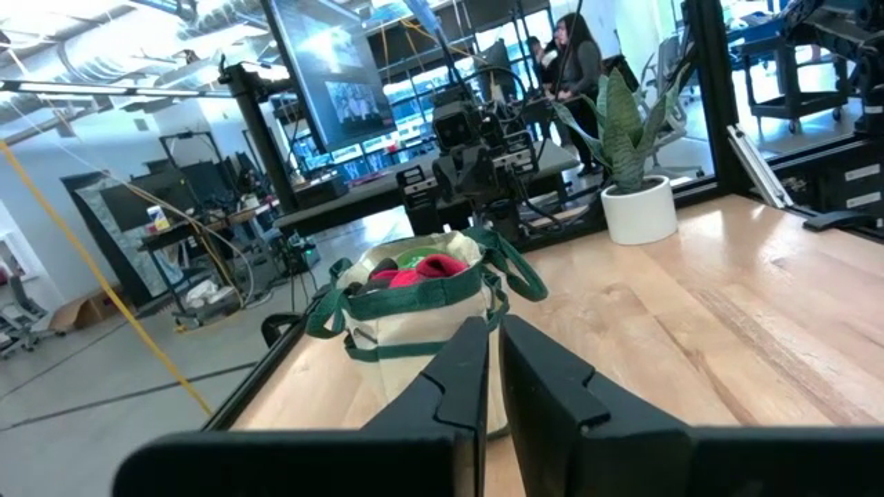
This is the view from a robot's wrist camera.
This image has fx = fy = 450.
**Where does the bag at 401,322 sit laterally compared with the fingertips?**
Left 1.7 inches.

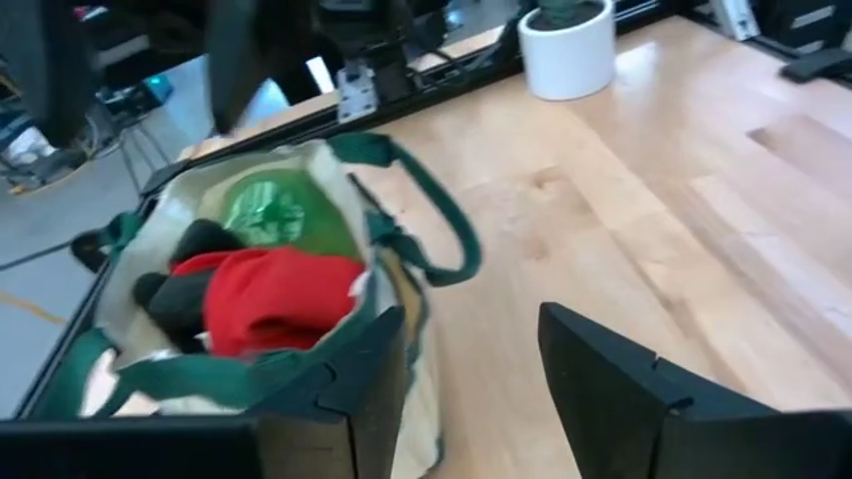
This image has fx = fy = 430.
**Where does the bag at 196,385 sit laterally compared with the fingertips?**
Left 3.7 inches.

